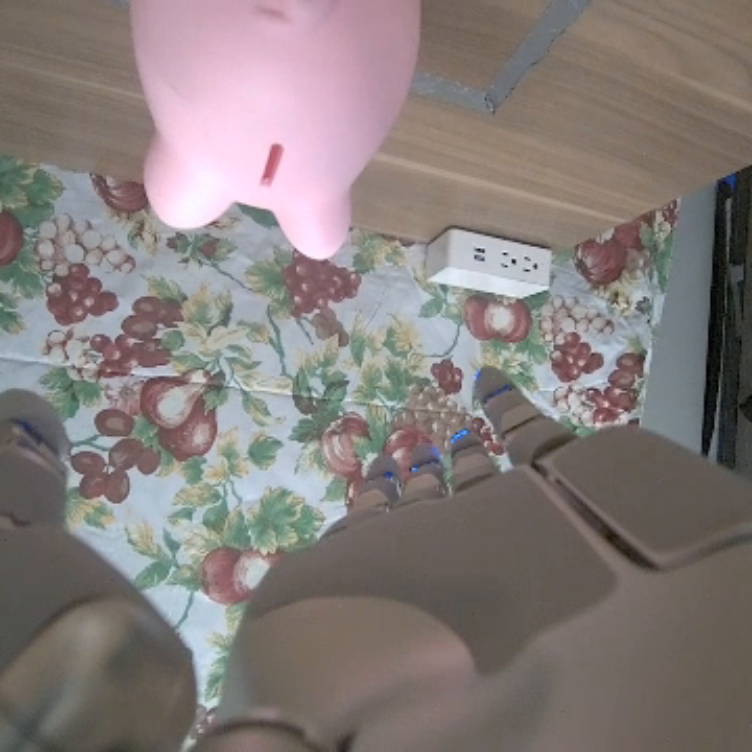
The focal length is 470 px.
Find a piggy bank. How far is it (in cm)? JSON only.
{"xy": [276, 95], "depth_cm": 16.7}
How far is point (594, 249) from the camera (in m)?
0.606
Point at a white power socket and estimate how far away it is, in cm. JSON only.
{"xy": [512, 260], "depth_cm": 55.5}
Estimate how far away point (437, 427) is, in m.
0.588
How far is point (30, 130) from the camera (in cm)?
41.9
